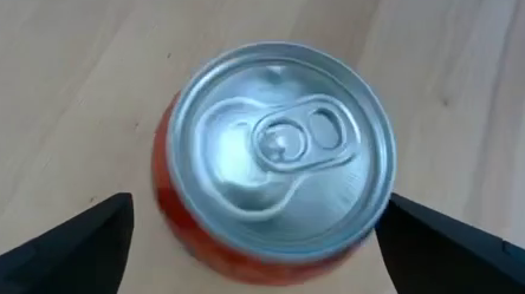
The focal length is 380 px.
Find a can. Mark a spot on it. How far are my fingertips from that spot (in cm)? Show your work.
Where the fingertips would meet: pixel (248, 209), depth ≈ 11.0 cm
Can: pixel (273, 156), depth ≈ 9.5 cm
Ahead = object depth - fingertip depth = 9.5 - 11.0 = -1.5 cm
Right of the fingertips ≈ 0.5 cm
Down from the fingertips ≈ -1.6 cm
Distance = √(ahead² + right² + down²) = √((-1.5)² + 0.5² + (-1.6)²) = 2.2 cm
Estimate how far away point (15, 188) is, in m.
0.19
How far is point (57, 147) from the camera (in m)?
0.20
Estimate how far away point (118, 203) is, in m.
0.10
